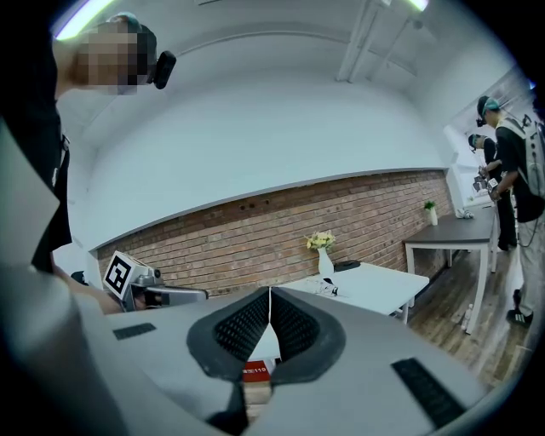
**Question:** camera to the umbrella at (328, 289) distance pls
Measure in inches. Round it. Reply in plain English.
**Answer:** Along the camera's viewing axis, the umbrella at (328, 289) is 21 inches out.

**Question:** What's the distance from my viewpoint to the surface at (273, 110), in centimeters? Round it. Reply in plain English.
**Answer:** The z-distance from the camera to the surface at (273, 110) is 89 centimeters.

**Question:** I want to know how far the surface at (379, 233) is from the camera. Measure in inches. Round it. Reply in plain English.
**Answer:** Measured from the camera, the surface at (379, 233) is 36 inches away.

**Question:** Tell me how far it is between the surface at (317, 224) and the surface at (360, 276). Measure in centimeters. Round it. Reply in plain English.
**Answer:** The surface at (360, 276) lies at a distance from the surface at (317, 224) of about 46 centimeters.

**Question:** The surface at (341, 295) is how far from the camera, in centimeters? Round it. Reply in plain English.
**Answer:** The z-distance from the camera to the surface at (341, 295) is 51 centimeters.

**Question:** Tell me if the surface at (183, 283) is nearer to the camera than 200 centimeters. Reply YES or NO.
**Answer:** YES

